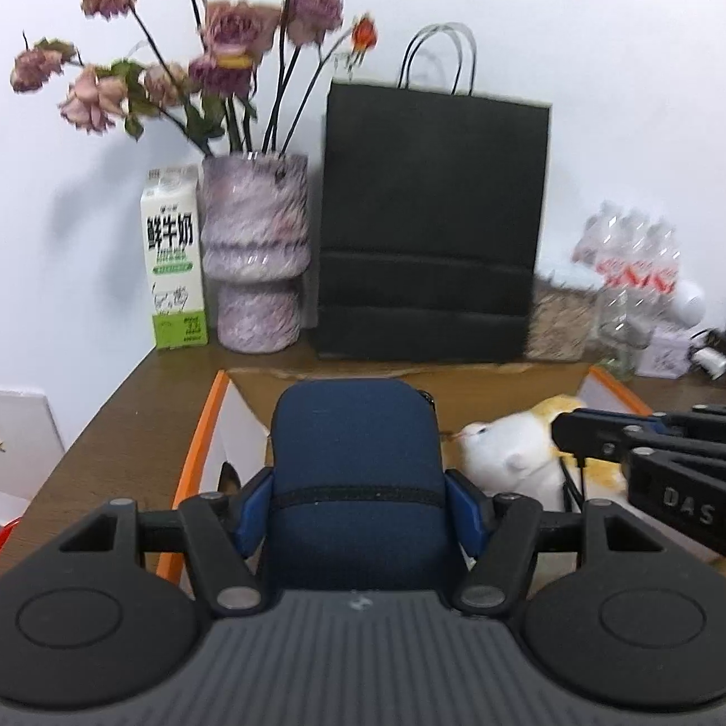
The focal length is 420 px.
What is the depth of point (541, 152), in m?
0.388
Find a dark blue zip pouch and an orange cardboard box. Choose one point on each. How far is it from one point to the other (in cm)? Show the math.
Dark blue zip pouch: at (356, 464), depth ≈ 13.3 cm
Orange cardboard box: at (202, 436), depth ≈ 23.4 cm
Gap across the image ≈ 9.4 cm
Depth gap = 23.4 - 13.3 = 10.1 cm
Distance = sqrt(gap across the image^2 + depth gap^2) = sqrt(9.4^2 + 10.1^2) = 13.8 cm
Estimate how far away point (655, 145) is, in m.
0.467
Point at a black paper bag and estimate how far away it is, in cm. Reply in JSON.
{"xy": [431, 224], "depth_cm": 44.1}
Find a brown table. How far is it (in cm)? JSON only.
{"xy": [104, 425], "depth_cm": 35.3}
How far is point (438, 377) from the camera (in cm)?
33.7
